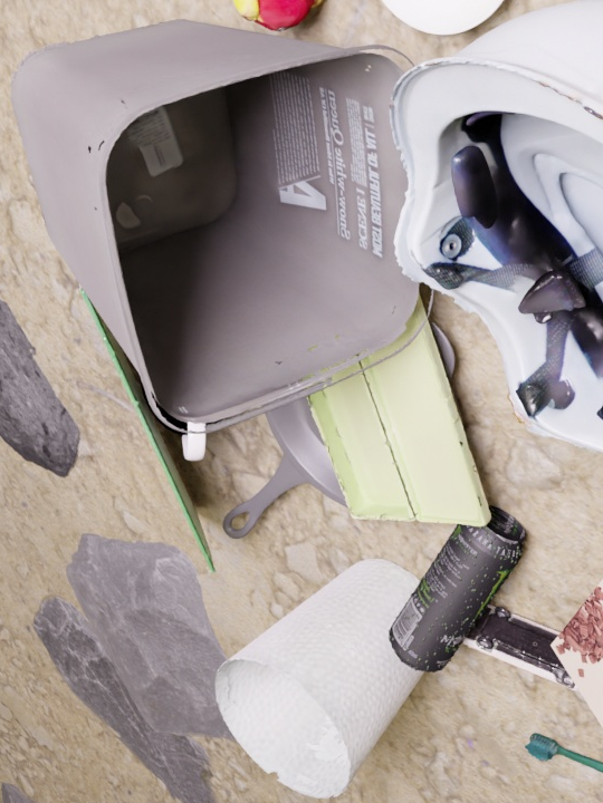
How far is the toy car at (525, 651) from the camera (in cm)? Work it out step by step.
Opposite edges: (465, 638), (574, 685)
Physical size ≈ 9.2 cm
Size in pixels = √((574 − 465)² + (685 − 638)²) = 119 px
Focal length ≈ 1020 px
Distance = focal length × physical size ÷ size in pixels = 1020 × 9.2 ÷ 119 = 78.9 cm
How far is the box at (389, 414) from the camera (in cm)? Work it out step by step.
Opposite edges: (418, 306), (484, 526)
Physical size ≈ 16.6 cm
Size in pixels = √((484 − 418)² + (526 − 306)²) = 230 px
Distance = focal length × physical size ÷ size in pixels = 1020 × 16.6 ÷ 230 = 73.6 cm
